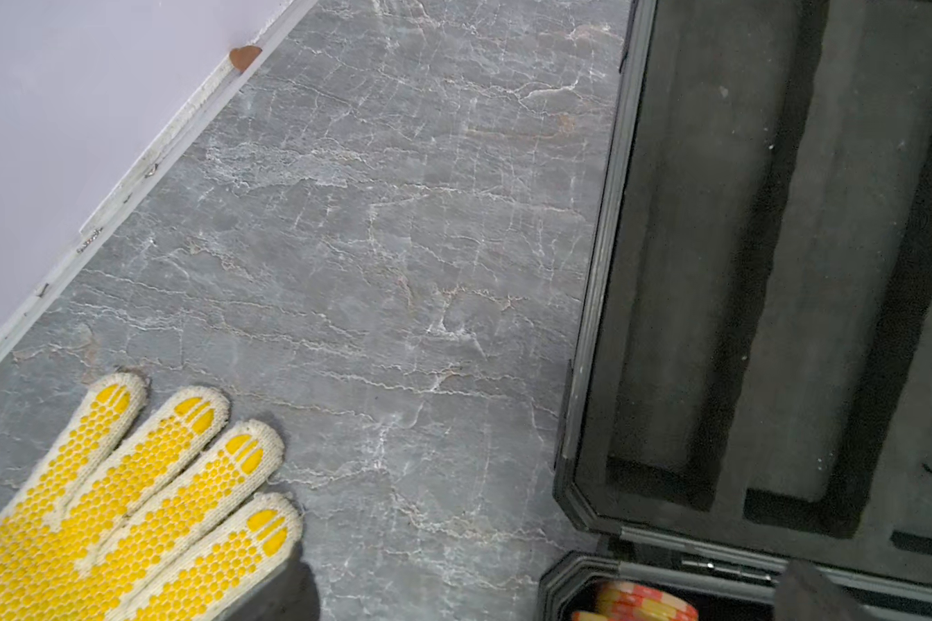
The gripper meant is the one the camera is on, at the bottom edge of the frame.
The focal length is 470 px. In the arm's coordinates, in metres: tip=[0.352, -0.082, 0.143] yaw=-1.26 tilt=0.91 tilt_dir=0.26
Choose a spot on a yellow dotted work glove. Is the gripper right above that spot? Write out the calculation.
Yellow dotted work glove: at (46, 566)
Where the gripper would land: (516, 575)
Gap right in the picture ≈ -0.207 m
Gap up in the picture ≈ 0.004 m
Picture right, in the arm's axes = (cos(yaw), sin(yaw)) = (cos(-1.26), sin(-1.26)) = (0.306, -0.952)
Picture up, in the arm's axes = (-sin(yaw), cos(yaw)) = (0.952, 0.306)
Move = gap right × picture right + gap up × picture up = -0.207 × (0.306, -0.952) + 0.004 × (0.952, 0.306) = (-0.060, 0.198) m
Target = tip + move = (0.352, -0.082) + (-0.060, 0.198) = (0.292, 0.116) m
Distance to move = √((-0.060)² + 0.198²) = 0.207 m
Lined up (within 0.02 m)? 0.207 ≥ 0.02, so no
